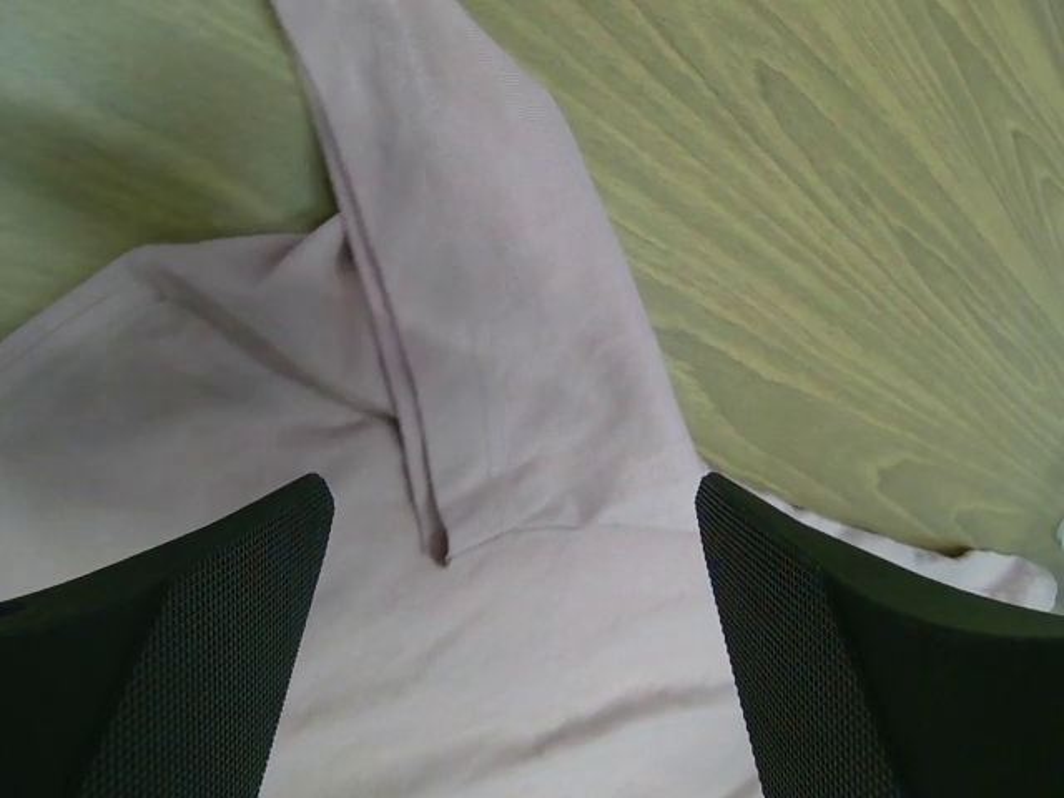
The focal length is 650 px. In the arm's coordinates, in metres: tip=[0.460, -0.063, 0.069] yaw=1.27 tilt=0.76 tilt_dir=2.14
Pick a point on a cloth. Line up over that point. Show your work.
Cloth: pixel (444, 353)
Where the gripper would land: (424, 413)
Gap right in the picture ≈ 0.007 m
Gap up in the picture ≈ 0.018 m
Picture right, in the arm's axes = (cos(yaw), sin(yaw)) = (cos(1.27), sin(1.27)) = (0.296, 0.955)
Picture up, in the arm's axes = (-sin(yaw), cos(yaw)) = (-0.955, 0.296)
Move = gap right · picture right + gap up · picture up = 0.007 · (0.296, 0.955) + 0.018 · (-0.955, 0.296) = (-0.015, 0.012) m
Target = tip + move = (0.460, -0.063) + (-0.015, 0.012) = (0.445, -0.051) m
Distance to move = √((-0.015)² + 0.012²) = 0.019 m
Lined up to begin with (within 0.02 m)? 0.019 < 0.02, so yes
